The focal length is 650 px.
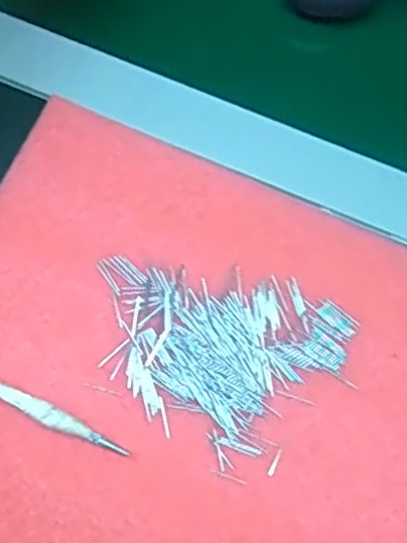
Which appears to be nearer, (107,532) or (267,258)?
(107,532)

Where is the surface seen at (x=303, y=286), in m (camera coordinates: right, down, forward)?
(0.054, 0.009, 0.362)

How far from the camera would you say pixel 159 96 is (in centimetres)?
41.4

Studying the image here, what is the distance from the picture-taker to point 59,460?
0.323 metres

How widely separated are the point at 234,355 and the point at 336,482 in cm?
8.2

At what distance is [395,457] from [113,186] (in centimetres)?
21.0

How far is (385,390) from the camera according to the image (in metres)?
0.348

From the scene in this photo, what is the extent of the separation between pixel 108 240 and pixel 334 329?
0.434 ft

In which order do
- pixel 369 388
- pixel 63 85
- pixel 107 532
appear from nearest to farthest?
1. pixel 107 532
2. pixel 369 388
3. pixel 63 85

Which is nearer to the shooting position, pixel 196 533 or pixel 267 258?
pixel 196 533

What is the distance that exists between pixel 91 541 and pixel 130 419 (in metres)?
0.063

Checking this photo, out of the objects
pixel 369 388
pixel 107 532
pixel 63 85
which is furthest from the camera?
pixel 63 85

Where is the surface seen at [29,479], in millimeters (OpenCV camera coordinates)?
(-88, 105, 318)

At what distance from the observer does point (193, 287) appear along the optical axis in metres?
0.356

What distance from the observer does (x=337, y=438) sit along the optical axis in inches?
13.33

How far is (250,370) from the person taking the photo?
344 mm

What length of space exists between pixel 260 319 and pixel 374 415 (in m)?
0.077

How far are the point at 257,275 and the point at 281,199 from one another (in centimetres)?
4.9

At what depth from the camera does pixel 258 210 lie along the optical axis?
1.229 ft

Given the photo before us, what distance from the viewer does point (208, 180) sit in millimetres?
378

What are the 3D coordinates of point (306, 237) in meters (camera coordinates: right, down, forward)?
(0.058, -0.019, 0.374)

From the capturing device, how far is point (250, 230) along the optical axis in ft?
1.212
